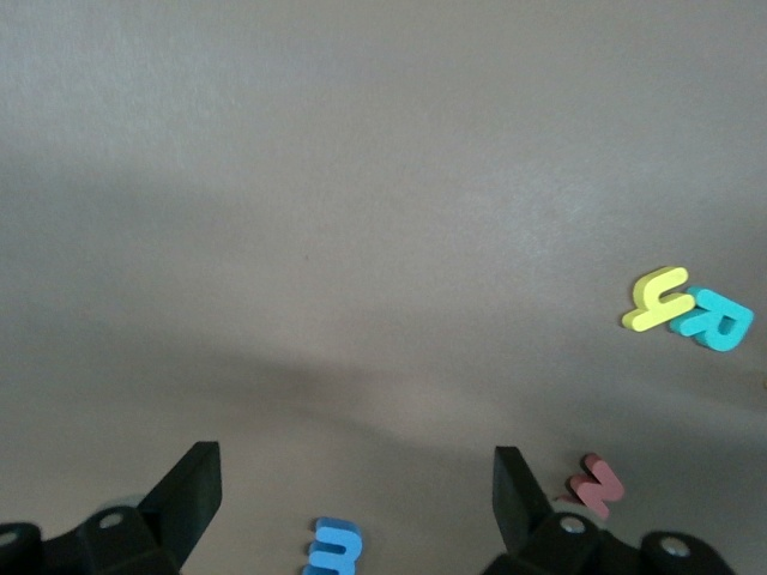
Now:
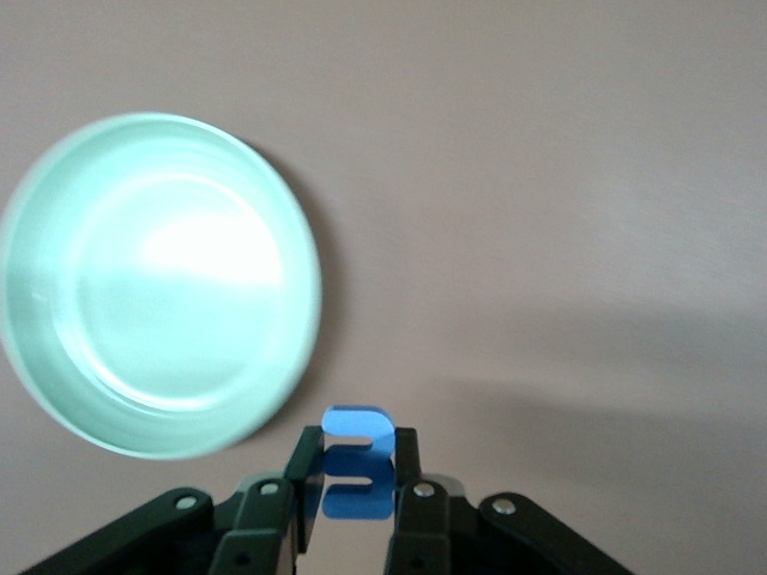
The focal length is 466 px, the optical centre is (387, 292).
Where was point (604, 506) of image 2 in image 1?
[106, 218]
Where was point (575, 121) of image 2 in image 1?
out of view
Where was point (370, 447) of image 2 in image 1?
moved
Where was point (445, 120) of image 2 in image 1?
out of view
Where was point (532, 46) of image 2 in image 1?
out of view
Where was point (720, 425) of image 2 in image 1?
[272, 143]
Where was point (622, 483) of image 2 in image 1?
[134, 192]
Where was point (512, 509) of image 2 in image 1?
on the gripper
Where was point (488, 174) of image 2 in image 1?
out of view
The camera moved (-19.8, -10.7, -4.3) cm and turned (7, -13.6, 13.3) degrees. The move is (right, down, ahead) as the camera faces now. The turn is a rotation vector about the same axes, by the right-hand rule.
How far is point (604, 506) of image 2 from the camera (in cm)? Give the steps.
Match in image 1: (106, 218)
Lens distortion: small
Without the rotation = (106, 218) rotated by (-7, 13.6, -13.3) degrees = (238, 327)
Disparity in x = 238 − 604 = -366 px
Pixels from centre = 238 − 387 = -149 px
Depth = (focal length × move right − pixels from centre × move ahead) / disparity = (466 × (-19.8) − (-149) × (-4.3)) / (-366) = (-9226.8 − 640.7) / (-366) = -9867.5 / (-366) = 27.0 cm
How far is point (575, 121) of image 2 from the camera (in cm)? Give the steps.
Match in image 1: out of view, so can't triangulate
Depth ≈ 26.1 cm
